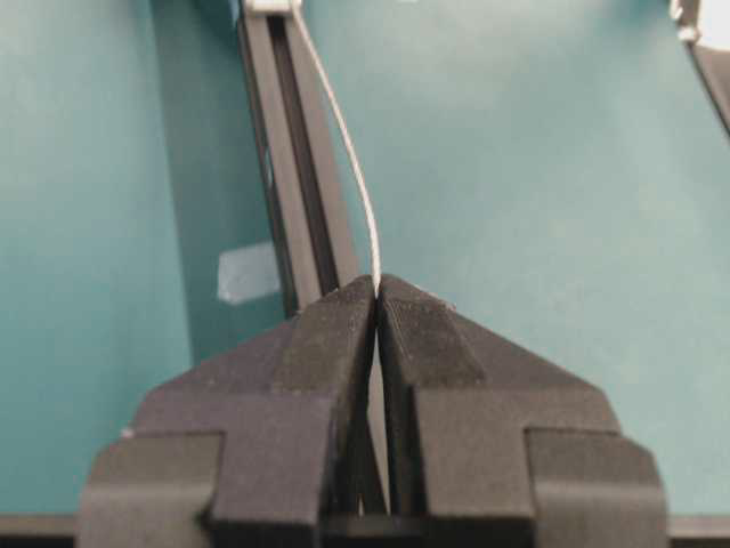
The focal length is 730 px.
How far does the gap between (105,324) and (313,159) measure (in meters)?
0.081

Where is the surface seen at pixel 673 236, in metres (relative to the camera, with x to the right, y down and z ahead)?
(0.128, -0.013, 0.288)

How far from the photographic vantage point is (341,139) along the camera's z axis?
27.1 cm

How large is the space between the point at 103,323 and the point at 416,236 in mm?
110

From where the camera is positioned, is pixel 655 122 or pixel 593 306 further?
pixel 655 122

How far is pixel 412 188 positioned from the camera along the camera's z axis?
0.883 ft

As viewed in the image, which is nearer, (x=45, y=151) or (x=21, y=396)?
(x=21, y=396)

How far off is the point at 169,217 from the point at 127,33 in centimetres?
7.9

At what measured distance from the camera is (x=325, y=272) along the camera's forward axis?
211 mm

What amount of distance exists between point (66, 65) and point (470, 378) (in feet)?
0.705

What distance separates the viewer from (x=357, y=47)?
293mm

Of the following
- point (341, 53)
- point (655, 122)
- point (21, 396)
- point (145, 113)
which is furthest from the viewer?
point (655, 122)

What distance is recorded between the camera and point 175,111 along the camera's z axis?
0.850ft

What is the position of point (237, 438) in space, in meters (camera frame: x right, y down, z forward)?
(-0.013, 0.020, 0.085)

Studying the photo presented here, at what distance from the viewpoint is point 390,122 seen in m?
0.280

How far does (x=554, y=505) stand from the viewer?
70 millimetres

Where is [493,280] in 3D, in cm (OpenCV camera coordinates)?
(5.0, 0.4, 26.0)

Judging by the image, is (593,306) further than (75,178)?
Yes

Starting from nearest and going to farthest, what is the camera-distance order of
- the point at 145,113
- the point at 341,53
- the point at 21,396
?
the point at 21,396 → the point at 145,113 → the point at 341,53

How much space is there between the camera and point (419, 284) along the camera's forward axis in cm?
25.2

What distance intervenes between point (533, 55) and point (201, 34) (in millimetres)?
141

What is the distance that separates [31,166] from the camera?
23.7cm

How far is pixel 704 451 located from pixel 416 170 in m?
0.142
